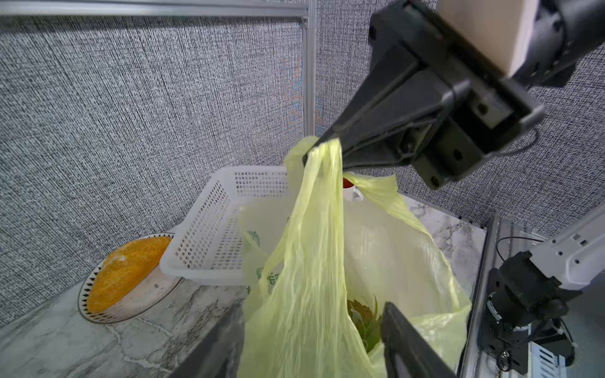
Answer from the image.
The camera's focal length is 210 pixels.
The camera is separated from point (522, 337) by 15 inches.
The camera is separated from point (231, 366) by 3 inches.
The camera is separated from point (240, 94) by 25 inches.
